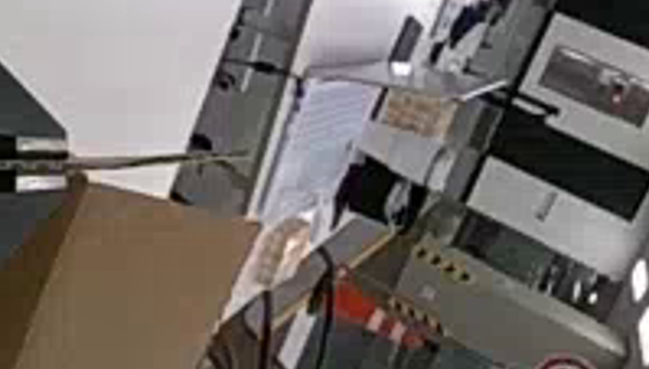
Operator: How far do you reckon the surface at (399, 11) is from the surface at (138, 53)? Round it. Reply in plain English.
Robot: Between the surface at (399, 11) and the surface at (138, 53), the distance is 88 centimeters.
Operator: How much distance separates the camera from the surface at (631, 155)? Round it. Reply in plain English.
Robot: In camera coordinates, the surface at (631, 155) has a depth of 927 centimeters.
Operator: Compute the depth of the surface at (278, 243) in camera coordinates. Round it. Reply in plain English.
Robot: Relative to the camera, the surface at (278, 243) sits at a depth of 119 centimeters.
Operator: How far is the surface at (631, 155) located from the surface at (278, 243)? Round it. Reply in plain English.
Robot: The real-world distance between the surface at (631, 155) and the surface at (278, 243) is approximately 910 centimeters.
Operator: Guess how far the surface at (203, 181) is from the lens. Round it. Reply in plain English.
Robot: In this image, the depth of the surface at (203, 181) is roughly 262 centimeters.
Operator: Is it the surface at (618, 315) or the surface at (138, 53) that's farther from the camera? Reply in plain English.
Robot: Of the surface at (618, 315) and the surface at (138, 53), the one farther from the camera is the surface at (618, 315).
